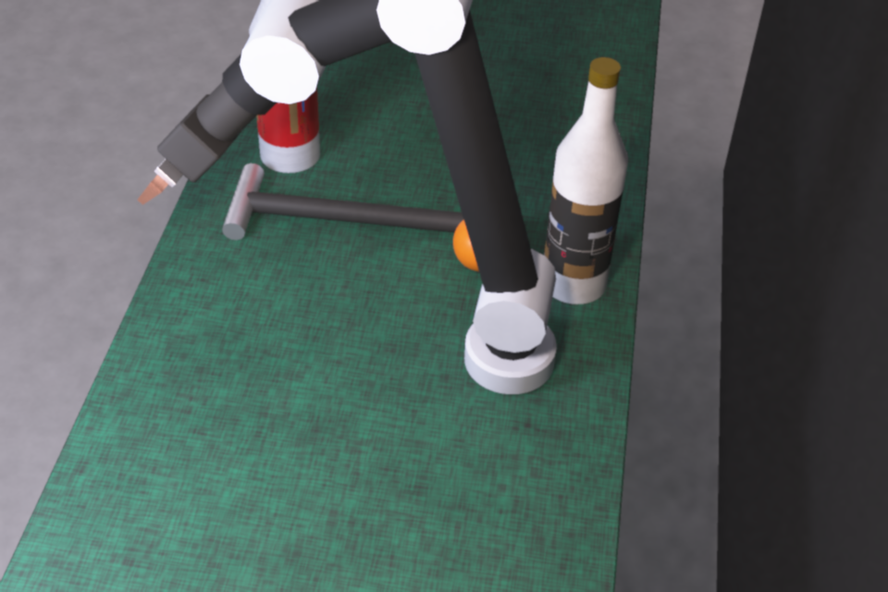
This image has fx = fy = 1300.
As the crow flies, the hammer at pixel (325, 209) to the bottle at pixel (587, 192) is 0.35m.
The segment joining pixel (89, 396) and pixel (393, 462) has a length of 0.33m.
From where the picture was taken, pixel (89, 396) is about 1.37m away.
